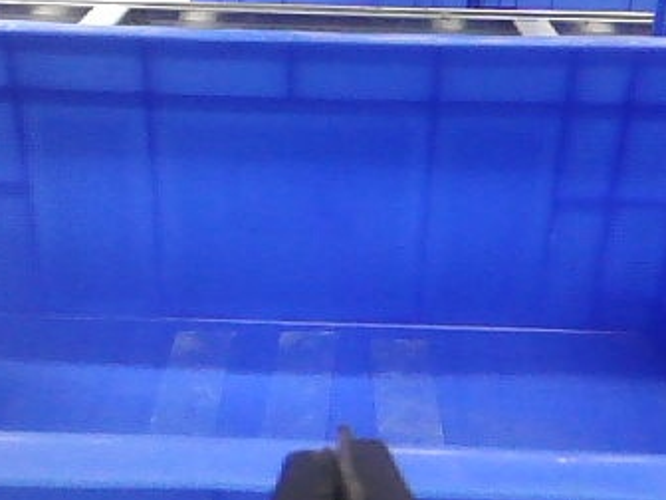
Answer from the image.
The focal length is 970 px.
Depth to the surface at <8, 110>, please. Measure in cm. About 47.5 centimeters
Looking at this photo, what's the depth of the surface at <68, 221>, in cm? About 50.2 centimeters
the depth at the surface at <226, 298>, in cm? About 52.2 centimeters
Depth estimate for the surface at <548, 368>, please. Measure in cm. About 50.0 centimeters
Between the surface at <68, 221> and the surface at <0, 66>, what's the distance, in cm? About 8.4 centimeters
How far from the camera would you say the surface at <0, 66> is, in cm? About 46.5 centimeters
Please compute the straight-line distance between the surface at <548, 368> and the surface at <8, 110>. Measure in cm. About 29.8 centimeters
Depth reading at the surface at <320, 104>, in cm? About 47.1 centimeters
